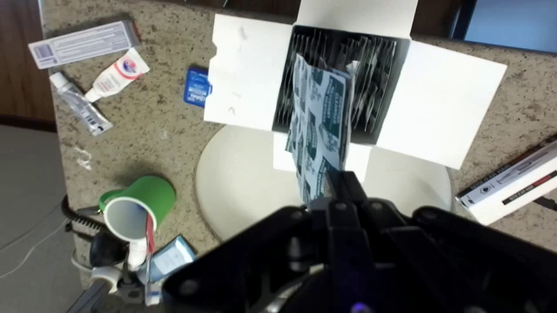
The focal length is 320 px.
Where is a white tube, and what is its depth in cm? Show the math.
Pixel: (116, 76)
Opposite edges: (107, 68), (122, 89)
Apparent size = sqrt((122 - 107)^2 + (89 - 68)^2) = 26 px
True size: about 3.4 cm
Depth = focal length * true size / apparent size = 320 * 3.4 / 26 = 41.8 cm
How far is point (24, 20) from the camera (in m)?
1.243
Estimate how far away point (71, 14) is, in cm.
42.9
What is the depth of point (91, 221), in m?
0.559
